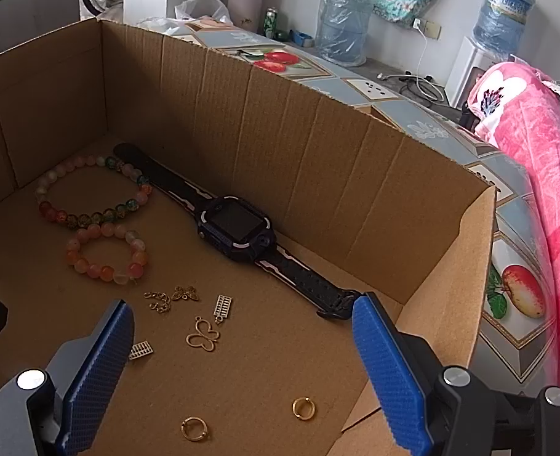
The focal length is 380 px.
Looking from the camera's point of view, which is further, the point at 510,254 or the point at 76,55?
the point at 510,254

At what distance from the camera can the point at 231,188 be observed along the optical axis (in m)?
0.29

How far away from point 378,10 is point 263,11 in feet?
2.24

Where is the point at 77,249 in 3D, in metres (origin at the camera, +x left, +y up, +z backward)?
(0.141, -0.017, -0.240)

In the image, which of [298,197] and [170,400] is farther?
[298,197]

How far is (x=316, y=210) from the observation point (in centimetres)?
26.3

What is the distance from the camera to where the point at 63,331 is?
20.3 cm

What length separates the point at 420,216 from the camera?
0.22 m

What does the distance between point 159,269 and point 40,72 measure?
0.18 metres

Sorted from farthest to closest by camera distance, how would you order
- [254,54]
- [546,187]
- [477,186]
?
[254,54]
[546,187]
[477,186]

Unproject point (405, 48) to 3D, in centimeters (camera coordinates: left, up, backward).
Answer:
(-74.3, 100.9, -194.3)

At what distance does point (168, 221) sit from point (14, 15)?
4.916 ft

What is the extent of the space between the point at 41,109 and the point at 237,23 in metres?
1.97

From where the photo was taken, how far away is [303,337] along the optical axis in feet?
0.78

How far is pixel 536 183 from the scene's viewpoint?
18.04 inches

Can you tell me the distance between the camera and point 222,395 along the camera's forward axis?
7.92 inches

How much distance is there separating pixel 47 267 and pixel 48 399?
7.86 inches

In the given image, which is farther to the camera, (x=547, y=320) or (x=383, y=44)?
(x=383, y=44)

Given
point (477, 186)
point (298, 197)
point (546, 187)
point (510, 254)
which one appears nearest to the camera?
point (477, 186)

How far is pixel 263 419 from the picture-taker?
19.6cm

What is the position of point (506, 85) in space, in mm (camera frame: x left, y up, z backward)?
(-506, 299, -688)

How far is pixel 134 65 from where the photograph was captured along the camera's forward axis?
0.27m

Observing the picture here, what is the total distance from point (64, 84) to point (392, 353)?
0.30 meters
